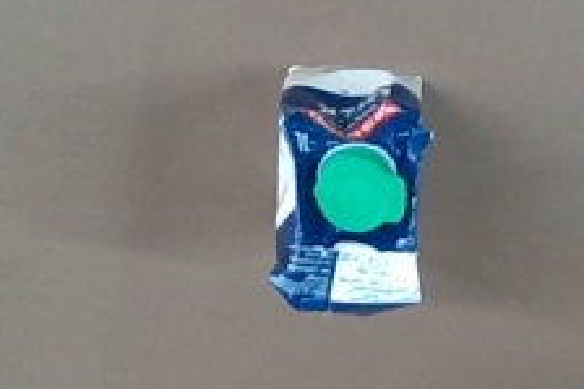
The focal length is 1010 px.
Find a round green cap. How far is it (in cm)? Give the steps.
Location: (355, 186)
Opposite edges: (344, 147), (373, 228)
Apparent size = sqrt((373 - 344)^2 + (228 - 147)^2) = 86 px
Actual size: about 3.3 cm
Depth = focal length * actual size / apparent size = 1010 * 3.3 / 86 = 38.8 cm
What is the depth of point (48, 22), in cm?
56.7
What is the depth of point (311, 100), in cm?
44.4
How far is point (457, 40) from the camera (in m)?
0.56
